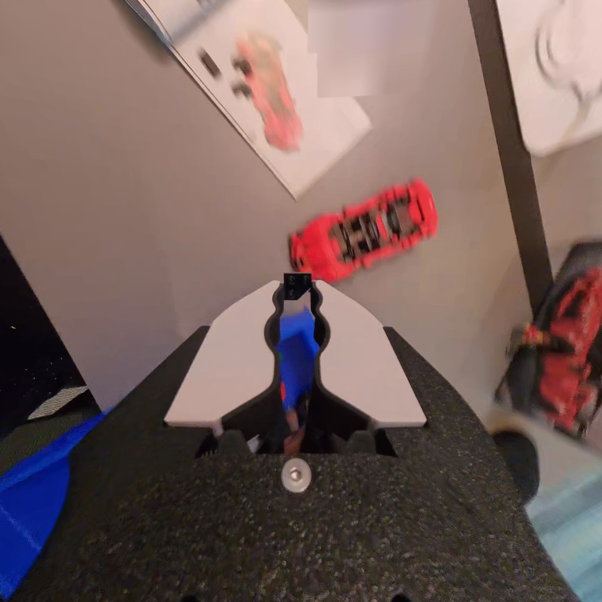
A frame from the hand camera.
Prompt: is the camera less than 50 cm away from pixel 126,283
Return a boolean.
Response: True

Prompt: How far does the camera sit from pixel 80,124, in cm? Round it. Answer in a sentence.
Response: The range from the camera to pixel 80,124 is 24 cm.

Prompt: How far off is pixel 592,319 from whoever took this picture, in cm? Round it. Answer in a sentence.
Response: Relative to the camera, pixel 592,319 sits at a depth of 31 cm.

